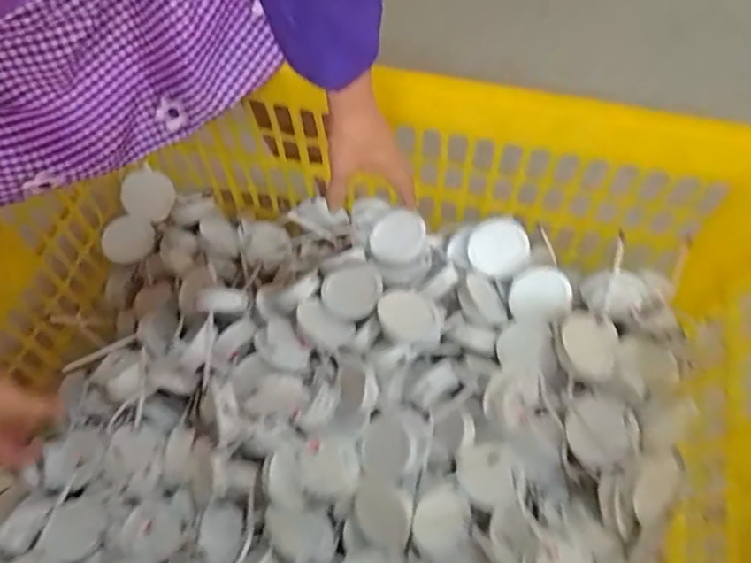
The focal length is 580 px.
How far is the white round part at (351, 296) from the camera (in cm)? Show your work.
Edges: (320, 292), (382, 292)
Real span ≈ 7.6 cm
Span in pixels = 382 − 320 = 62 px
Distance from the camera = focal length × real span / span in pixels = 580 × 7.6 / 62 = 71.1 cm
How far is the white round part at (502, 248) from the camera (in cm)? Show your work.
Edges: (466, 248), (531, 248)
Real span ≈ 8.1 cm
Span in pixels = 531 − 466 = 65 px
Distance from the camera = focal length × real span / span in pixels = 580 × 8.1 / 65 = 72.3 cm
